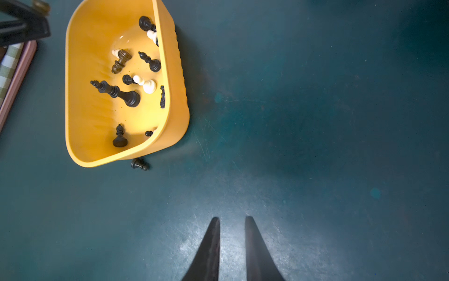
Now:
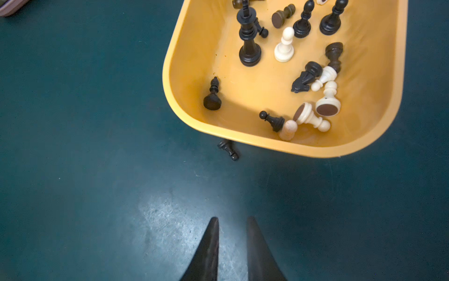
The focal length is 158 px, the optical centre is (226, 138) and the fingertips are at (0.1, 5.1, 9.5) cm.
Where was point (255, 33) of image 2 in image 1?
[118, 90]
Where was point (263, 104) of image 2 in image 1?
[151, 125]
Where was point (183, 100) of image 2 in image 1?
[89, 154]
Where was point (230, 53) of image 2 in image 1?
[123, 104]
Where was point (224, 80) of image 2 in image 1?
[126, 123]
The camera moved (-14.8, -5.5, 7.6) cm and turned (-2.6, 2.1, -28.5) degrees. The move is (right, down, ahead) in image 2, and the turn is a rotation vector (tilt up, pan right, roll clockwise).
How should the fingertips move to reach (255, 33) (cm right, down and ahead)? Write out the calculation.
Same point in image 1: (118, 90)
Lens distortion: small
With the camera's turn undone = (118, 90) rotated by (2.6, -2.1, 28.5) degrees = (147, 32)
Shift in x = 147 - 255 = -108 px
Pixels from centre = 147 - 226 = -79 px
Depth = (focal length · move right - pixels from centre · move ahead) / shift = (158 · (-14.8) - (-79) · 7.6) / (-108) = (-2338.4 - (-600.4)) / (-108) = -1738 / (-108) = 16.1 cm
Right of the camera ≈ 3.0 cm
Down from the camera ≈ -10.0 cm
From the fingertips = (right, down, depth) - fingertips = (3.0, -10.0, 16.1) - (0.1, 5.1, 9.5) = (2.9, -15.1, 6.6) cm
Is that point where the fingertips would close? no
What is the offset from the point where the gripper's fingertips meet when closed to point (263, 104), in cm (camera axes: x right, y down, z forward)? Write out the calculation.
Same point in image 1: (151, 125)
Lens distortion: small
With the camera's turn undone = (151, 125) rotated by (2.6, -2.1, 28.5) degrees = (161, 81)
Shift in x = 161 - 263 = -102 px
Pixels from centre = 161 - 226 = -65 px
Depth = (focal length · move right - pixels from centre · move ahead) / shift = (158 · (-14.8) - (-65) · 7.6) / (-102) = (-2338.4 - (-494)) / (-102) = -1844.4 / (-102) = 18.1 cm
Right of the camera ≈ 4.2 cm
Down from the camera ≈ -3.6 cm
From the fingertips = (right, down, depth) - fingertips = (4.2, -3.6, 18.1) - (0.1, 5.1, 9.5) = (4.1, -8.7, 8.6) cm
Is that point where the fingertips would close? no
